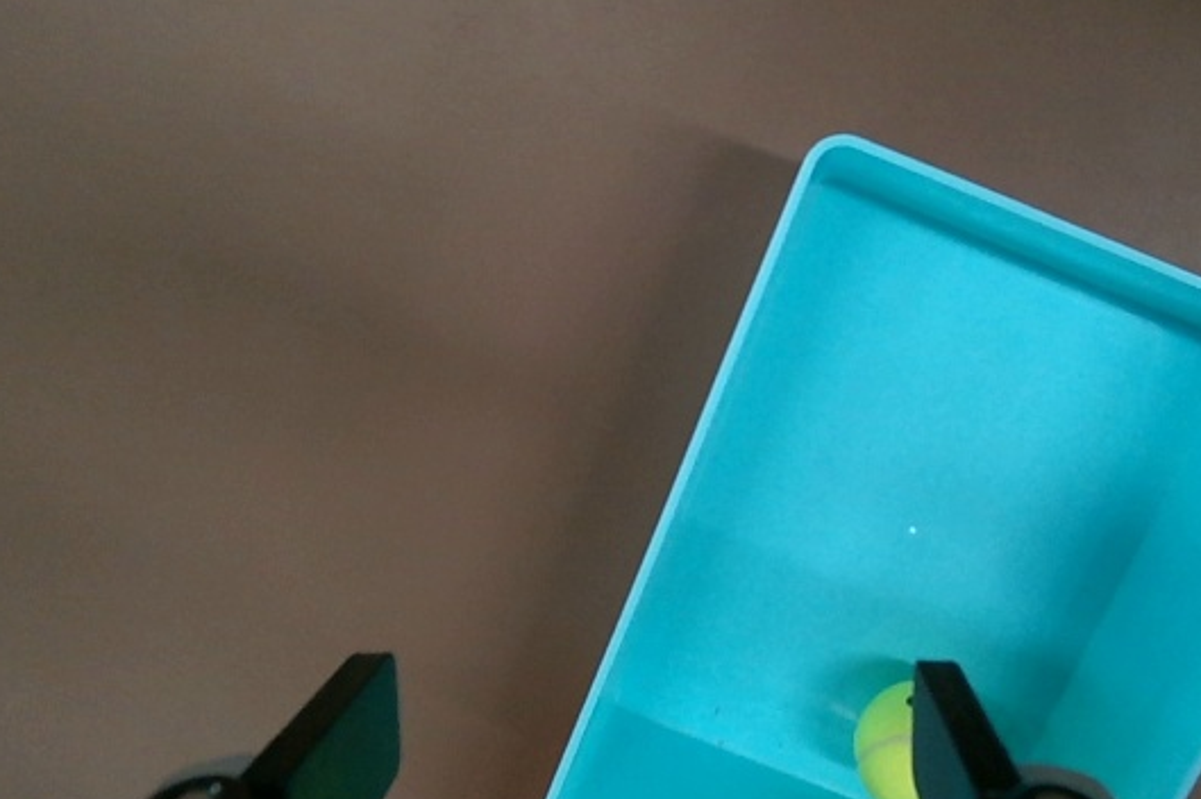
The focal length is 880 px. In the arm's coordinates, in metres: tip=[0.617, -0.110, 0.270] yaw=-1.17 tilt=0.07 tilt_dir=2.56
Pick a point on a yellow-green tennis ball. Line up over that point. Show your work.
Yellow-green tennis ball: pixel (884, 729)
Where the gripper would land: (726, 394)
Error right in the image ≈ 0.075 m
Error up in the image ≈ -0.154 m
Image right, in the arm's axes = (cos(yaw), sin(yaw)) = (cos(-1.17), sin(-1.17)) = (0.390, -0.921)
Image up, in the arm's axes = (-sin(yaw), cos(yaw)) = (0.921, 0.390)
Move = error right × image right + error up × image up = 0.075 × (0.390, -0.921) + (-0.154) × (0.921, 0.390) = (-0.113, -0.129) m
Target = tip + move = (0.617, -0.110) + (-0.113, -0.129) = (0.504, -0.239) m
Length of the move = √((-0.113)² + (-0.129)²) = 0.171 m
Lined up to begin with (within 0.02 m)? 0.171 ≥ 0.02, so no
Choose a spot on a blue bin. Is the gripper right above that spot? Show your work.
Blue bin: pixel (1000, 446)
Where the gripper would land: (726, 394)
Error right in the image ≈ 0.135 m
Error up in the image ≈ -0.027 m
Image right, in the arm's axes = (cos(yaw), sin(yaw)) = (cos(-1.17), sin(-1.17)) = (0.390, -0.921)
Image up, in the arm's axes = (-sin(yaw), cos(yaw)) = (0.921, 0.390)
Move = error right × image right + error up × image up = 0.135 × (0.390, -0.921) + (-0.027) × (0.921, 0.390) = (0.028, -0.135) m
Target = tip + move = (0.617, -0.110) + (0.028, -0.135) = (0.645, -0.245) m
Length of the move = √(0.028² + (-0.135)²) = 0.138 m
Lined up (within 0.02 m)? 0.138 ≥ 0.02, so no
